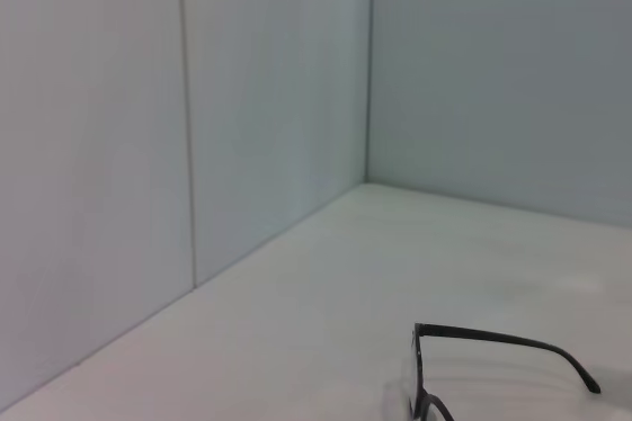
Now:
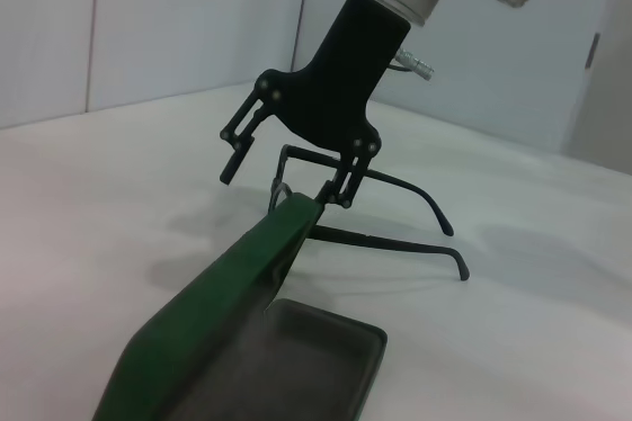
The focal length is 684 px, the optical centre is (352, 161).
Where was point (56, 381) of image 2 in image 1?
out of view
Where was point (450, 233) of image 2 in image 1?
[595, 390]
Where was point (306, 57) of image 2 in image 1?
[379, 162]
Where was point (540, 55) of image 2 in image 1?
[625, 134]
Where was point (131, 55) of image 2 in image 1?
[226, 221]
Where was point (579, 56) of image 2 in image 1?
out of view
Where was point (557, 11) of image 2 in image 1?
out of view
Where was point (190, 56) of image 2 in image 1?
[277, 200]
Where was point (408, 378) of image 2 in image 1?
out of view
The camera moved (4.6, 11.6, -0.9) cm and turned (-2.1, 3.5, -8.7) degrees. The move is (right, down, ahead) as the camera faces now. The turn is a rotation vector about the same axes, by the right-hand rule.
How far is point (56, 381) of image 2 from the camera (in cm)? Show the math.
Match in image 1: out of view, so can't triangulate
Depth ≈ 30.3 cm
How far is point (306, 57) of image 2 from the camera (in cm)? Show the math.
Match in image 1: (379, 162)
Lens distortion: small
Corrected for the turn = (379, 162) rotated by (2.1, -3.5, 8.7) degrees = (339, 138)
Disparity in y = 138 − 57 = 81 px
Pixels from centre = 138 − 161 = -23 px
Depth = (focal length × move down − pixels from centre × move ahead) / disparity = (684 × 11.6 − (-23) × (-0.9)) / 81 = (7934.4 − 20.7) / 81 = 7913.7 / 81 = 97.7 cm
